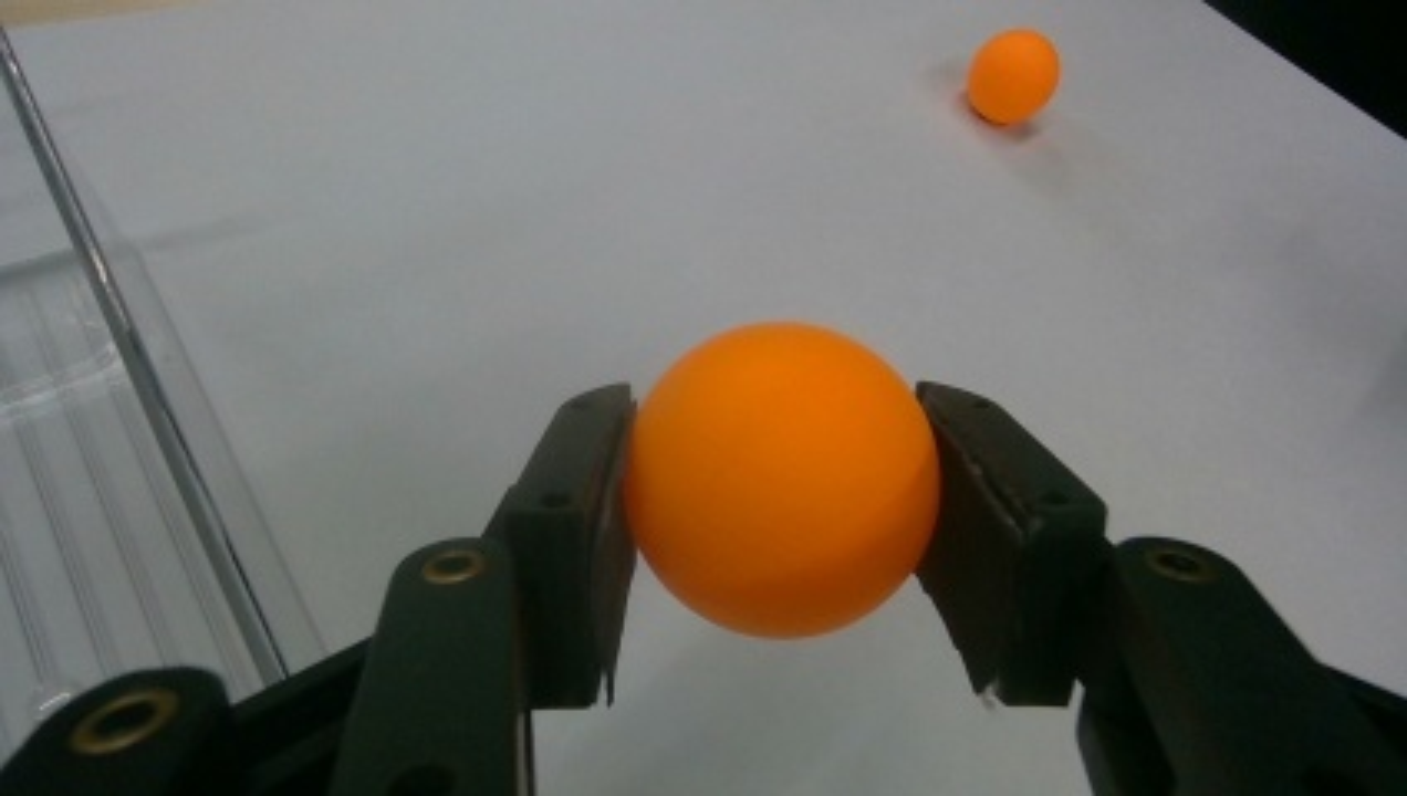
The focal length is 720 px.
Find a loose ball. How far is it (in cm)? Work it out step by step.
Pixel: (1013, 77)
Edges: (983, 48), (1040, 104)
Size in the image = sqrt((1040 - 983)^2 + (104 - 48)^2) = 80 px
True size: about 3.6 cm
Depth = focal length * true size / size in the image = 720 * 3.6 / 80 = 32.4 cm
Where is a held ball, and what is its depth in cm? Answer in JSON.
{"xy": [781, 479], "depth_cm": 6.7}
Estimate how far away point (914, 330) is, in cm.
26.5
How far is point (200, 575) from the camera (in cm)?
17.3
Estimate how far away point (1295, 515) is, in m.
0.260
